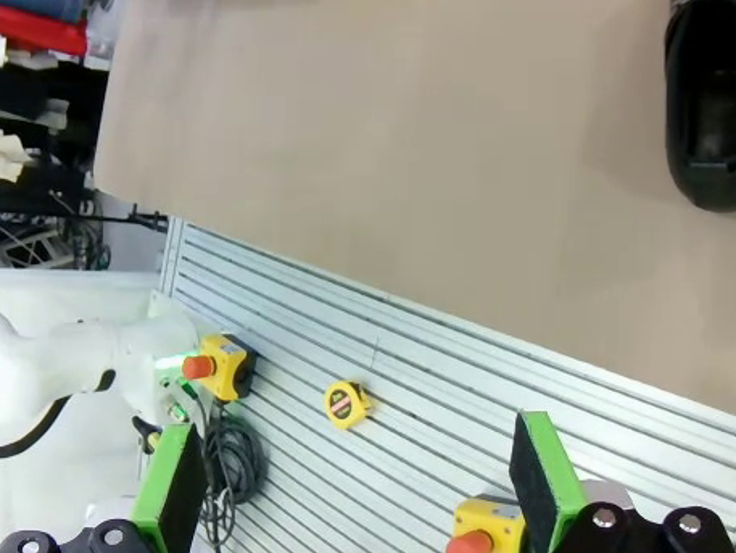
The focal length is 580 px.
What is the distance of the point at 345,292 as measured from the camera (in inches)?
30.37

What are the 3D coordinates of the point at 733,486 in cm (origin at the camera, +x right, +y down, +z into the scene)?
(35.0, 20.0, 45.8)

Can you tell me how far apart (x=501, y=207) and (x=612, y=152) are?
0.344ft

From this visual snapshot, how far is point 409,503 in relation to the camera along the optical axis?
0.703m

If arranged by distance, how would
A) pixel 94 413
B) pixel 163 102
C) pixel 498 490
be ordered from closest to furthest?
pixel 498 490 → pixel 163 102 → pixel 94 413

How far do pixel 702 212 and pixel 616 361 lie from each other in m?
0.129

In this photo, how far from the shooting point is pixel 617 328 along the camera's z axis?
1.357 ft

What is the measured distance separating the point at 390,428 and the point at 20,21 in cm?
163.9

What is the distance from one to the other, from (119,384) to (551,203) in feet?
2.406

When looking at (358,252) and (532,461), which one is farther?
(358,252)

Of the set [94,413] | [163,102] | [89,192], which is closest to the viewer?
[163,102]

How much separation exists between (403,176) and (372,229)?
6.0 cm

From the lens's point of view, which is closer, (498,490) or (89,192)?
(498,490)

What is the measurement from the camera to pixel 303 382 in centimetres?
82.1

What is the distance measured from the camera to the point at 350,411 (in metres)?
0.735

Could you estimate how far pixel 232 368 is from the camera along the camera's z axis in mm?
855

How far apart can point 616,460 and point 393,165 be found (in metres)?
0.369

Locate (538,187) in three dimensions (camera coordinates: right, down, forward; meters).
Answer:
(0.138, -0.071, 0.454)

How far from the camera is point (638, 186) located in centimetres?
40.2

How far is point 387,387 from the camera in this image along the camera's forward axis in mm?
727

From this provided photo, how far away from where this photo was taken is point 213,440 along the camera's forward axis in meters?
0.906

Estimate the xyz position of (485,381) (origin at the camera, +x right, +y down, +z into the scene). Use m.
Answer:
(0.131, 0.117, 0.638)

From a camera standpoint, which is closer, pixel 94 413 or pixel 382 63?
pixel 382 63
